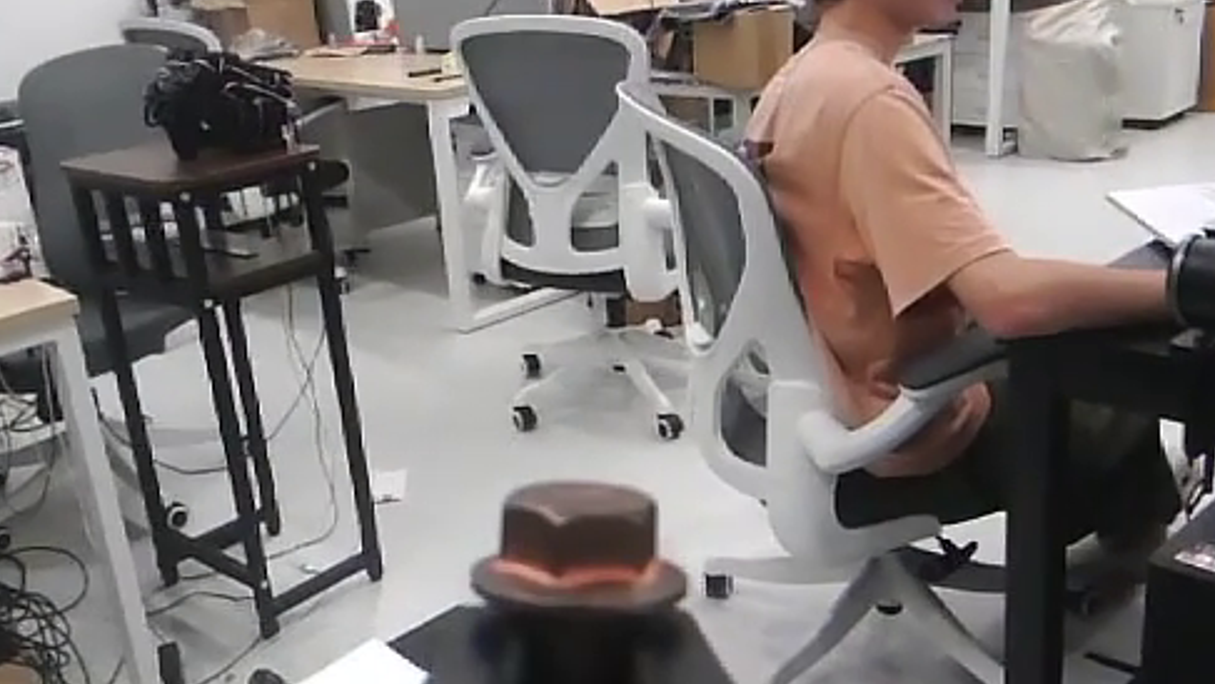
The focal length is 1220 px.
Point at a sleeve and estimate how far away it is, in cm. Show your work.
Position in the image: (924, 228)
Opposite edges: (853, 117), (949, 277)
Apparent size = sqrt((949 - 853)^2 + (277 - 117)^2) = 187 px
Real size ≈ 21.4 cm
Distance from the camera = focal length * real size / apparent size = 1220 * 21.4 / 187 = 139.6 cm
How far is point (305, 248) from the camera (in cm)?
220.9
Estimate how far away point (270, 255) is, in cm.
216.7
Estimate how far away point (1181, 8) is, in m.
5.279
